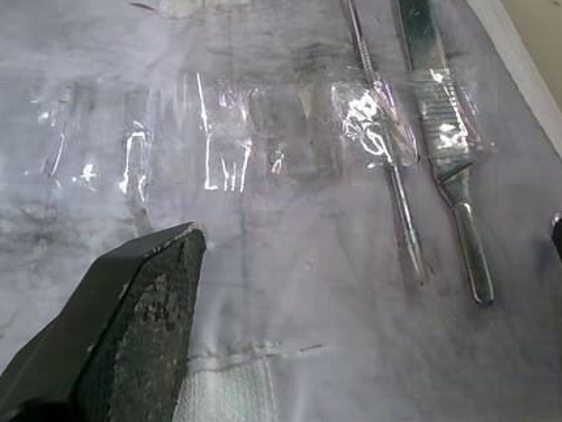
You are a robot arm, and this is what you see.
(1) What depth would a depth sensor at the camera report for pixel x=3, y=153? Report lengths in mm. No need to be exact. Format: JSON
Solution: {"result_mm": 121}
(2) Estimate the distance between the camera and pixel x=127, y=371. Report lengths in mm. No need to be exact. Format: JSON
Solution: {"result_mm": 69}
(3) Quick one: depth of pixel x=200, y=86? Report lengths in mm. No need to be exact. Format: JSON
Solution: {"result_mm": 135}
(4) Between pixel x=416, y=324 and the slim probe at pixel x=400, y=197, how far is it? Report lengths in mm. No need to be exact. Format: JSON
Solution: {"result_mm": 29}
